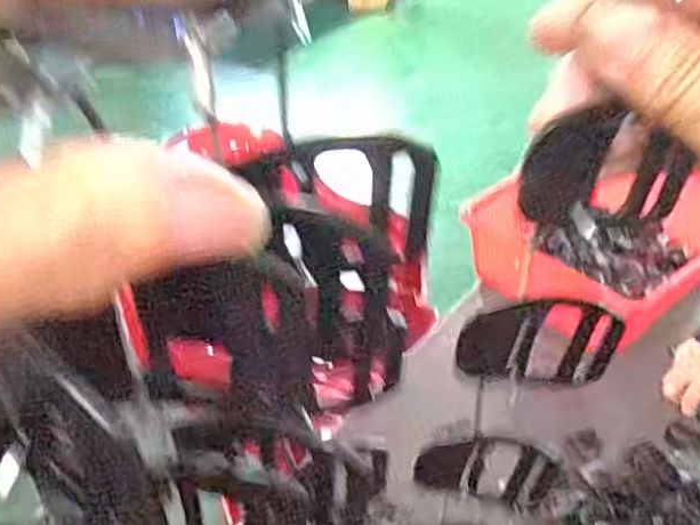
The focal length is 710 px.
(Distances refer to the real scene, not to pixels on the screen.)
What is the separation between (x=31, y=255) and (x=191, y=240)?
21mm

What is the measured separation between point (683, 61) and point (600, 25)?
1.9 cm

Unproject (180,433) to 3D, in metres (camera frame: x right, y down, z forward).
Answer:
(-0.035, 0.035, 0.144)

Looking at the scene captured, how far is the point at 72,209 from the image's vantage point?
0.08 meters

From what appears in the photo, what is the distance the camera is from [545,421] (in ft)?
3.10

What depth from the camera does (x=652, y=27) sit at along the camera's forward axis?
0.16 m

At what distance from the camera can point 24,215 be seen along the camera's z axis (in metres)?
0.07

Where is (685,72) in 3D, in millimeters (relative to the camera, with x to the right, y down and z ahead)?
(71, -41, 154)

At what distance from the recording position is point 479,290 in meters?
0.21

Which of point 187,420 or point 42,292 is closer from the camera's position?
point 42,292

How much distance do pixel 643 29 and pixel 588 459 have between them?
2.734ft

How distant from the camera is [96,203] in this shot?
7.9 cm

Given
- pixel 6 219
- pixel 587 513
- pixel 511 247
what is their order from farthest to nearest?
1. pixel 587 513
2. pixel 511 247
3. pixel 6 219

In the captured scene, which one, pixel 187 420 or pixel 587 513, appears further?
pixel 587 513

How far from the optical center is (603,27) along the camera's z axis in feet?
0.53

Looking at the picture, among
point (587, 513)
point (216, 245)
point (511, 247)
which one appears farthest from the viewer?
point (587, 513)

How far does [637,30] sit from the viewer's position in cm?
15.8

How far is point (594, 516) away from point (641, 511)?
5.2 centimetres

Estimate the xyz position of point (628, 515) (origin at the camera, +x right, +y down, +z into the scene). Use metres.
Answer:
(0.315, 0.286, 0.817)

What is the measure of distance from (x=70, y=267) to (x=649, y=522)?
2.837 feet

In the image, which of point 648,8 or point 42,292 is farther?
point 648,8
